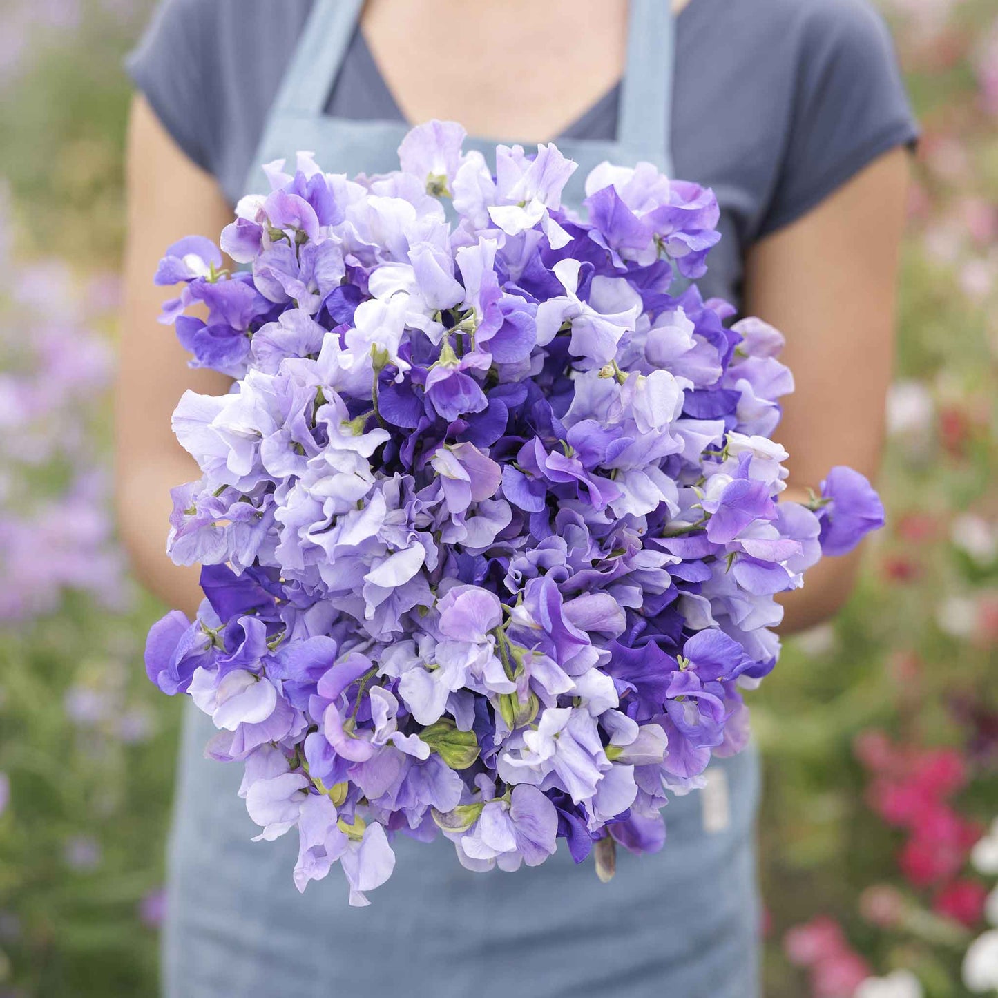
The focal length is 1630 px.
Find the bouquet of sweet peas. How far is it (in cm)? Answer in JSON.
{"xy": [475, 505], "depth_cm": 67.2}
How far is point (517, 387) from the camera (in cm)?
67.6
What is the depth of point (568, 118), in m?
0.944
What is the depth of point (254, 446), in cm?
66.0
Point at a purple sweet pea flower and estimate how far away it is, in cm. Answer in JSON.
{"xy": [847, 511], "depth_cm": 74.0}
